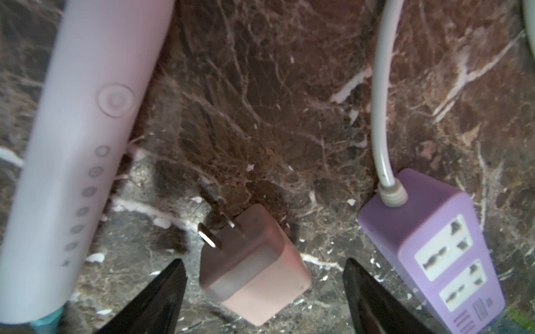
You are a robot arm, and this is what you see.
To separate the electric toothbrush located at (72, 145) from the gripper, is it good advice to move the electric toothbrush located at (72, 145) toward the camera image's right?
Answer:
No
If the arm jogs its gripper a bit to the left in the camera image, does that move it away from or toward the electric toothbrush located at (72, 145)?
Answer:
Toward
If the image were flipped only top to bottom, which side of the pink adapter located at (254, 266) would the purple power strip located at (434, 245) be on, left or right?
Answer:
Right
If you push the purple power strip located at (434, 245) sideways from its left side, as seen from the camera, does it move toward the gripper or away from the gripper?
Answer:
Away from the gripper
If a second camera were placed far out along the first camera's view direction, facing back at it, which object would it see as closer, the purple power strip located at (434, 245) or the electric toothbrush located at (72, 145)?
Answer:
The purple power strip
